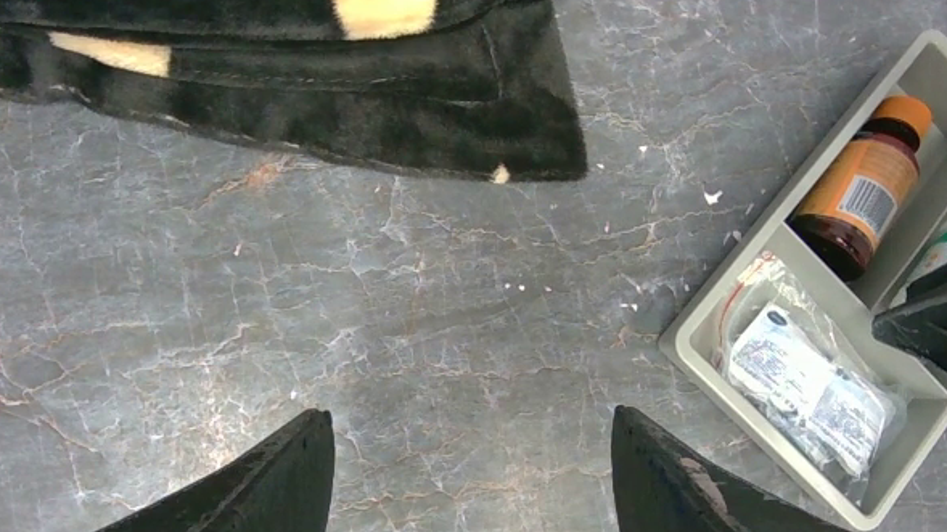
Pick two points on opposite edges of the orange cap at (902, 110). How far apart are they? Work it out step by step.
Actual size ≈ 2.7 cm
Endpoints: (881, 103), (931, 121)
Apparent size = √((931 - 881)² + (121 - 103)²) = 53 px
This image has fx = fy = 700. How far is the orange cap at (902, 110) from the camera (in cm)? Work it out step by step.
Distance = focal length × actual size / apparent size = 700 × 2.7 / 53 = 35.7 cm
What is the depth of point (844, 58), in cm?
39.5
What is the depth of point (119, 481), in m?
0.305
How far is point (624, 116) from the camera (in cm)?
36.4
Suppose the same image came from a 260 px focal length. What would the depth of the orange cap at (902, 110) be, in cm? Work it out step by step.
Distance = focal length × actual size / apparent size = 260 × 2.7 / 53 = 13.2 cm
